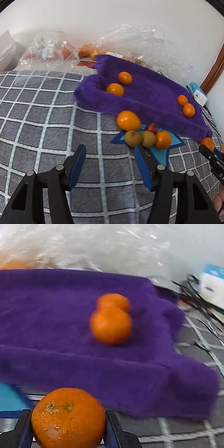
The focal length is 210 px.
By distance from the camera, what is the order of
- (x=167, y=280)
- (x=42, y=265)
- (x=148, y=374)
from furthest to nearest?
(x=167, y=280) > (x=42, y=265) > (x=148, y=374)

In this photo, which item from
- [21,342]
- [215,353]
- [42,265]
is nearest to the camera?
[21,342]

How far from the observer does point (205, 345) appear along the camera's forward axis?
0.242 m

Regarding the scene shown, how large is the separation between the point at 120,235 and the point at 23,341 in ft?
0.920

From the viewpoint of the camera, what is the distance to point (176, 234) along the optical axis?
441 millimetres

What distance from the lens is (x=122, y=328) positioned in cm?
20.9

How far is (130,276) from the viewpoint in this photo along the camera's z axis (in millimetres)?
317

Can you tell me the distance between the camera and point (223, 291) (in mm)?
351

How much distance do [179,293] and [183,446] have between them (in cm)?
31.4

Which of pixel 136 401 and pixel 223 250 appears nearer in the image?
pixel 136 401

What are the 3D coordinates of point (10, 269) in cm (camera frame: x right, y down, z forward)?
(-17.1, -12.2, 31.5)

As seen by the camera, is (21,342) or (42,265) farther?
(42,265)

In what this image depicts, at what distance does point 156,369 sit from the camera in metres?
0.156

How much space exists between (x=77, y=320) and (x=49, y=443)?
0.183 metres

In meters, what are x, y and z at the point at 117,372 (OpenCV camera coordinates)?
(0.004, 0.027, 0.155)

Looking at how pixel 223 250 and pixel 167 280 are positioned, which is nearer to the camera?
pixel 167 280

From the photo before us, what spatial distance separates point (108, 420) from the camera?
0.101 m

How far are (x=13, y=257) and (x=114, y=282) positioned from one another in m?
0.220

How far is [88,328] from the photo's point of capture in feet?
0.796

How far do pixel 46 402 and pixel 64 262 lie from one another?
0.301 meters

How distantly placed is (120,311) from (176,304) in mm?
144

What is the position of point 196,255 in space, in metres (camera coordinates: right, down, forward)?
(0.227, -0.209, 0.473)

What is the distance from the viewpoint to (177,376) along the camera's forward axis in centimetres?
15.7
